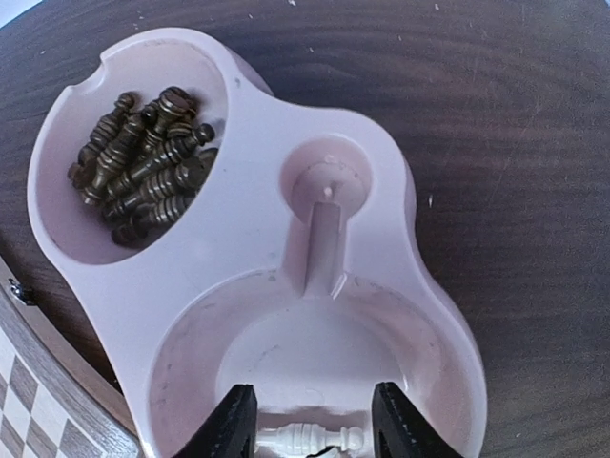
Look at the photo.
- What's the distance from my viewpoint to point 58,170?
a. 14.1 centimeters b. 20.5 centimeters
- a.
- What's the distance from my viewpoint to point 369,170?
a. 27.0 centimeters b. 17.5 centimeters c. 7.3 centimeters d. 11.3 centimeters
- d.
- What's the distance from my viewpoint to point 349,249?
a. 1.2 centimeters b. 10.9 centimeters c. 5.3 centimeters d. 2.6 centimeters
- b.
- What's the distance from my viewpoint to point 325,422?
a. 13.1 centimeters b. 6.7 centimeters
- a.
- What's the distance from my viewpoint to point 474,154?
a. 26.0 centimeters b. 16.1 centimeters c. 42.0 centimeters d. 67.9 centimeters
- b.
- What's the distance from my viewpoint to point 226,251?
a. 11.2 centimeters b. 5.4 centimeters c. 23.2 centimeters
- a.
